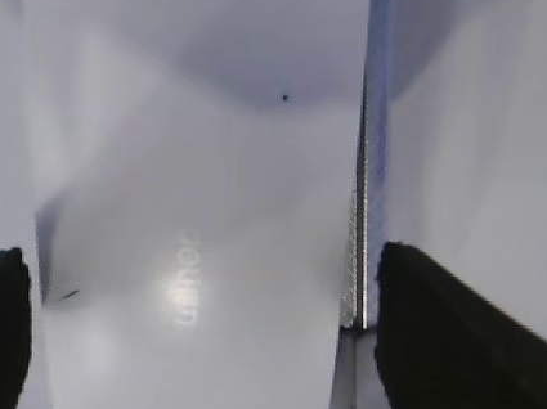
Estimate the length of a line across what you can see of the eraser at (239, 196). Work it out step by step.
Actual size ≈ 5.8 cm
Edge pixels: (48, 196), (352, 196)
Size in the image = 352 − 48 = 304 px
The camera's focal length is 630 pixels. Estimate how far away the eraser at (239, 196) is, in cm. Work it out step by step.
Distance = focal length × actual size ÷ size in the image = 630 × 5.8 ÷ 304 = 12.0 cm
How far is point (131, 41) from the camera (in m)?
0.11
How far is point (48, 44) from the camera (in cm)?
11.3
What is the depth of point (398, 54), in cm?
15.1
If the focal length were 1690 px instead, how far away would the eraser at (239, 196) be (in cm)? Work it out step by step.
Distance = focal length × actual size ÷ size in the image = 1690 × 5.8 ÷ 304 = 32.2 cm
